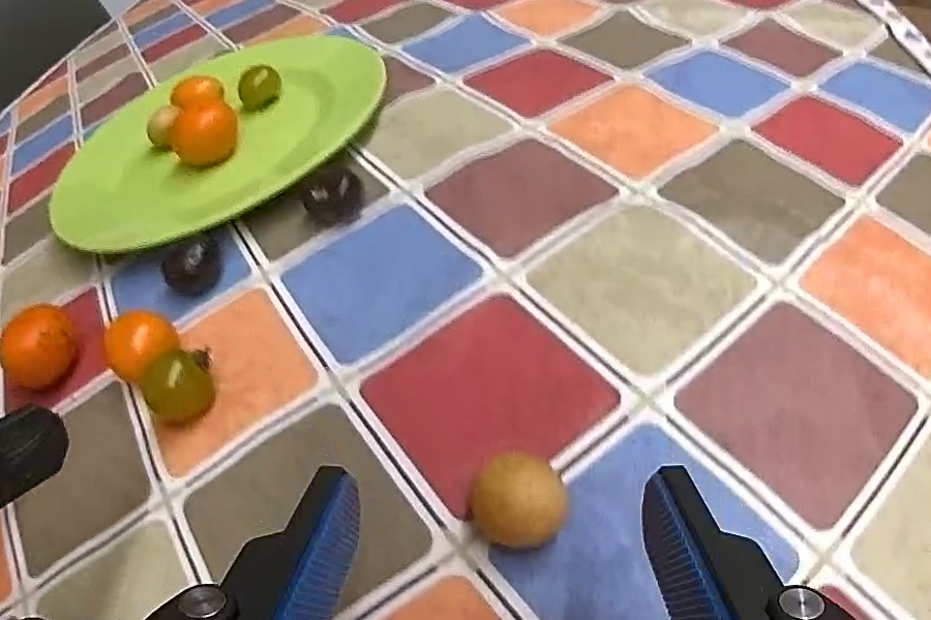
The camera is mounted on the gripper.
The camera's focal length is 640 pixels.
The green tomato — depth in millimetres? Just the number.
199
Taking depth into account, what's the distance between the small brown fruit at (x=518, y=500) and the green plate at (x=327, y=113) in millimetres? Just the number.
254
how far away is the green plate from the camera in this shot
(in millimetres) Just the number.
331
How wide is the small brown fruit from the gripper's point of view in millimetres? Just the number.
27
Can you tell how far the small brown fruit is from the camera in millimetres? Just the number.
159
